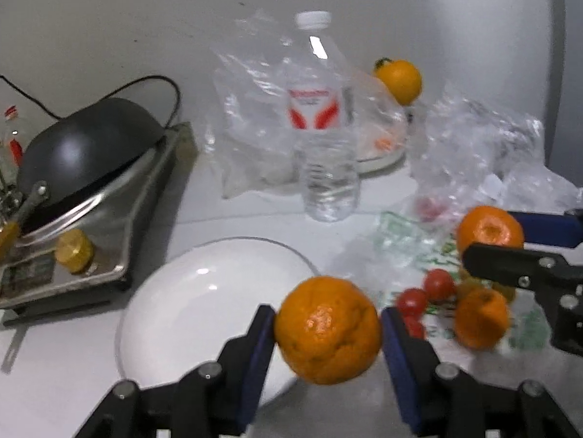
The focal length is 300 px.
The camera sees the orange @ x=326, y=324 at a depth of 4in.
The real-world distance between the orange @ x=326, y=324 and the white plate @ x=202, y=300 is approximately 7in.
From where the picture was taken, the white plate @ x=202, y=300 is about 10in away.
